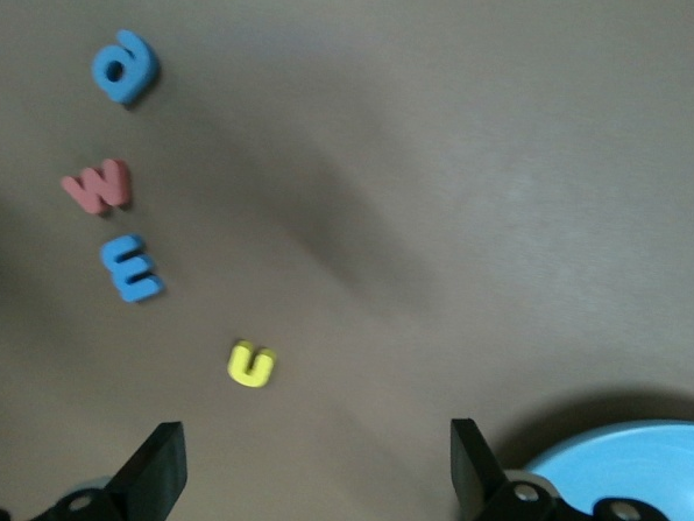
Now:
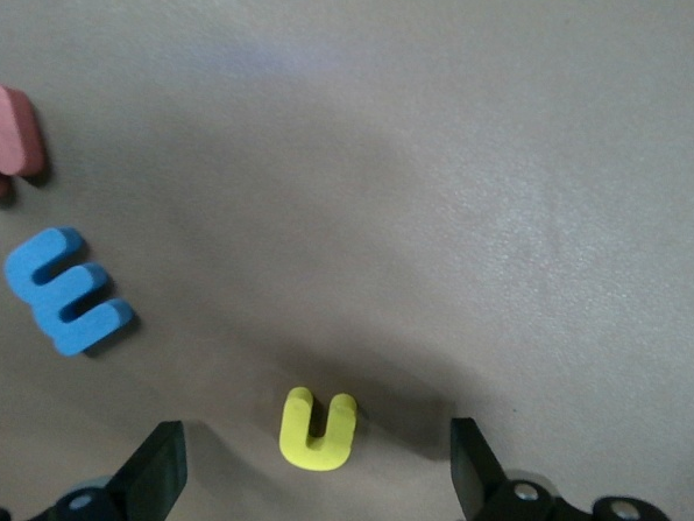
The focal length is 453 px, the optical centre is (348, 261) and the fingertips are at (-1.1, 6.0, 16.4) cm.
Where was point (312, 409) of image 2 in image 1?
[250, 353]
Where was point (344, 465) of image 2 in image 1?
[263, 386]
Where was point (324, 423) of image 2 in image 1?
[255, 362]
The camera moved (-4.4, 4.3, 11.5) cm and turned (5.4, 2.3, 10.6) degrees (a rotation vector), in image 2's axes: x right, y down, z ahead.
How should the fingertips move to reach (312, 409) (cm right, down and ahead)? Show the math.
Match in image 1: (250, 353)
Lens distortion: small
Corrected for the turn = (250, 353) rotated by (-5.4, -2.3, -10.6) degrees = (251, 418)
Shift in x = 251 - 312 = -61 px
Pixels from centre = 251 - 348 = -97 px
Depth = (focal length * move right - pixels from centre * move ahead) / shift = (453 * (-4.4) - (-97) * 11.5) / (-61) = (-1993.2 - (-1115.5)) / (-61) = -877.7 / (-61) = 14.4 cm
Right of the camera = (x - centre x) * depth / focal length = (312 - 348) * 14.4 / 453 = -1.1 cm
Down from the camera = (y - centre y) * depth / focal length = (409 - 261) * 14.4 / 453 = 4.7 cm
Offset = (right, down, depth) - fingertips = (-1.1, 4.7, 14.4) - (-1.1, 6.0, 16.4) = (0.0, -1.3, -2.0) cm
Between the fingers? maybe
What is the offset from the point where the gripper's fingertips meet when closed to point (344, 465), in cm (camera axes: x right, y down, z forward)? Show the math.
Match in image 1: (263, 386)
Lens distortion: small
Corrected for the turn = (263, 386) rotated by (-5.4, -2.3, -10.6) degrees = (271, 450)
Shift in x = 271 - 344 = -73 px
Pixels from centre = 271 - 348 = -77 px
Depth = (focal length * move right - pixels from centre * move ahead) / shift = (453 * (-4.4) - (-77) * 11.5) / (-73) = (-1993.2 - (-885.5)) / (-73) = -1107.7 / (-73) = 15.2 cm
Right of the camera = (x - centre x) * depth / focal length = (344 - 348) * 15.2 / 453 = -0.1 cm
Down from the camera = (y - centre y) * depth / focal length = (465 - 261) * 15.2 / 453 = 6.8 cm
Offset = (right, down, depth) - fingertips = (-0.1, 6.8, 15.2) - (-1.1, 6.0, 16.4) = (1.0, 0.8, -1.2) cm
Between the fingers? yes
